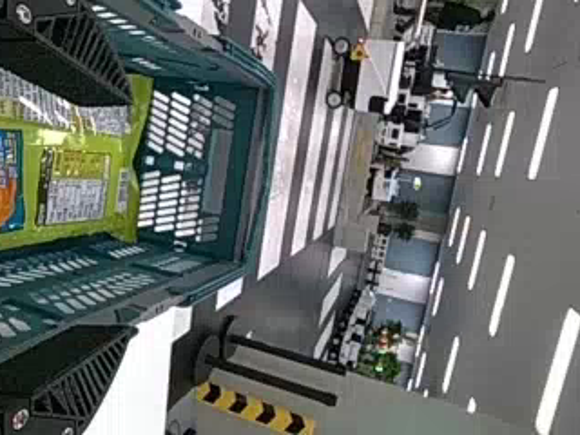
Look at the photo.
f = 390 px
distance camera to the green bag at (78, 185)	0.30 metres.
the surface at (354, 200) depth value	7.07 metres.
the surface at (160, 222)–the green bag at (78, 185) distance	0.13 metres.
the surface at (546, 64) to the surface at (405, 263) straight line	9.18 metres.
